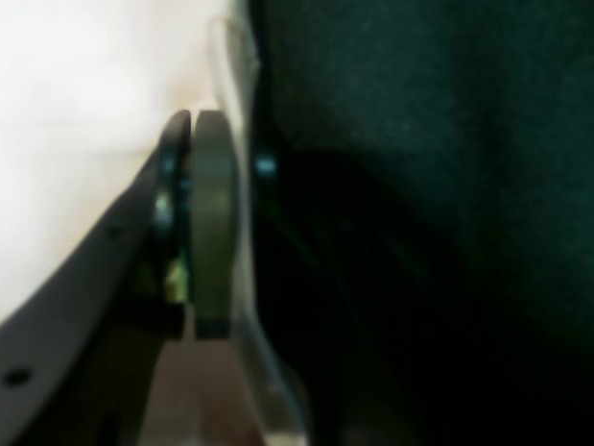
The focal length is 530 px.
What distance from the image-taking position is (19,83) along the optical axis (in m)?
0.120

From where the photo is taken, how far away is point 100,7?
119mm

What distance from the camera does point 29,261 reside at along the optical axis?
0.416ft

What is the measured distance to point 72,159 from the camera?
123 mm

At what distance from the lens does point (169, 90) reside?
0.120 m

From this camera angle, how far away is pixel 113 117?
0.122 metres

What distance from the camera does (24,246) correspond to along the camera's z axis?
126 millimetres

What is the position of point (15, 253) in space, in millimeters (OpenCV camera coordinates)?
(-72, 8, 126)

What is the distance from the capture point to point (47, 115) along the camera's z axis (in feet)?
0.398

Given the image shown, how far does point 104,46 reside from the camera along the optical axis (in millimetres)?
120
